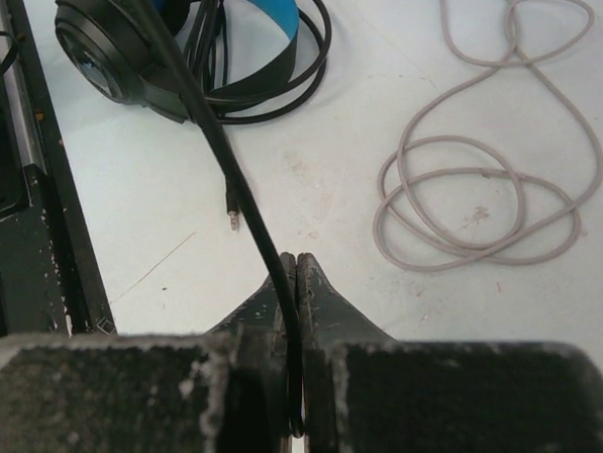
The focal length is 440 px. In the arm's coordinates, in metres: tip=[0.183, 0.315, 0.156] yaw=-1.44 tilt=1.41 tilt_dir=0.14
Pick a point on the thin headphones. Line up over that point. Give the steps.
Thin headphones: at (105, 42)
Going straight down, the gripper lands at: (314, 356)
Gap right in the picture ≈ -0.142 m
Gap up in the picture ≈ 0.203 m
Picture right, in the arm's axes = (cos(yaw), sin(yaw)) = (cos(-1.44), sin(-1.44)) = (0.130, -0.991)
Picture up, in the arm's axes = (-sin(yaw), cos(yaw)) = (0.991, 0.130)
Move = gap right × picture right + gap up × picture up = -0.142 × (0.130, -0.991) + 0.203 × (0.991, 0.130) = (0.183, 0.167) m
Goal = tip + move = (0.183, 0.315) + (0.183, 0.167) = (0.366, 0.482) m
Length of the move = √(0.183² + 0.167²) = 0.248 m
Lined up before the move (within 0.02 m)? 0.248 ≥ 0.02, so no
